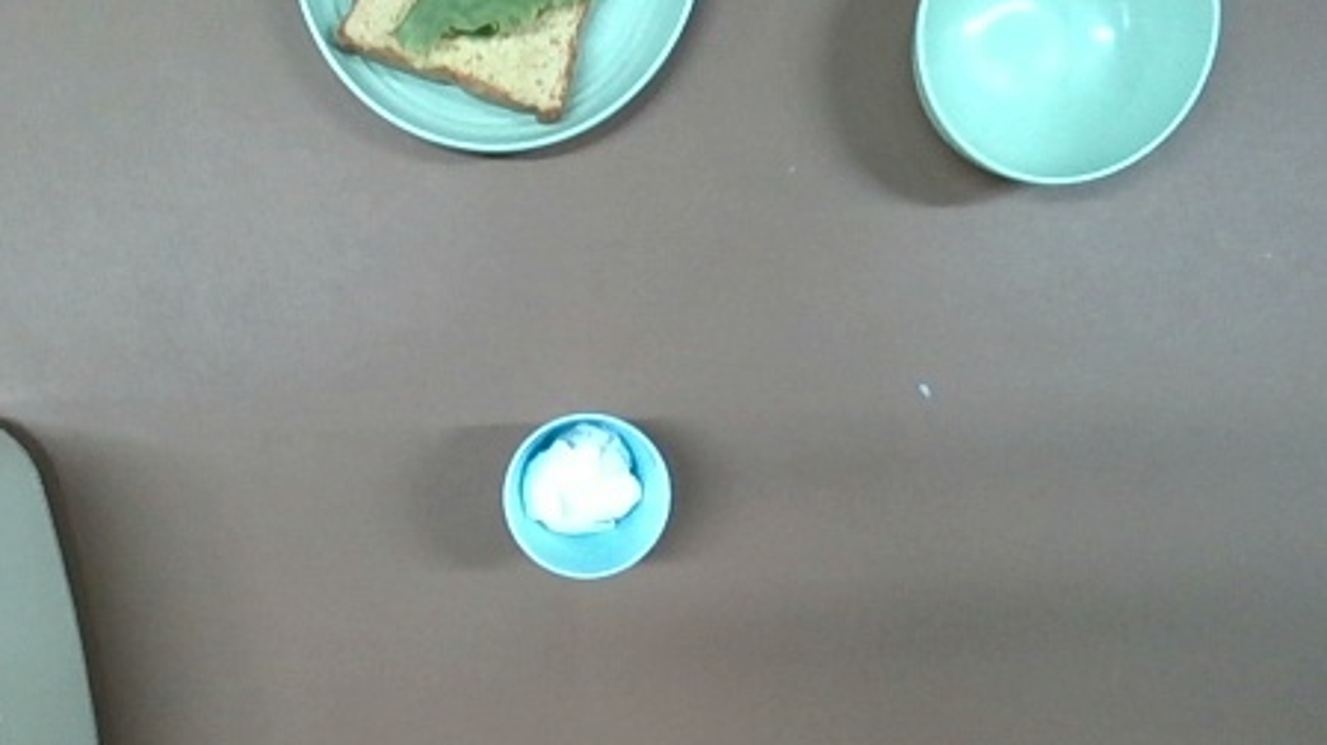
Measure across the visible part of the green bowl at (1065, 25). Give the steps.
Actual size ≈ 13.9 cm
Edges: (914, 26), (1219, 26)
Size in the image = 1219 − 914 = 305 px
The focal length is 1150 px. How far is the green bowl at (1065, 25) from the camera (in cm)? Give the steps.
Distance = focal length × actual size / size in the image = 1150 × 13.9 / 305 = 52.4 cm
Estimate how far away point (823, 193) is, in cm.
58.0
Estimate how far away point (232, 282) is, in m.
0.597
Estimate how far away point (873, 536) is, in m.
0.610
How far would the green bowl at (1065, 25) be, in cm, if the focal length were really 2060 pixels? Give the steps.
Distance = focal length × actual size / size in the image = 2060 × 13.9 / 305 = 93.9 cm
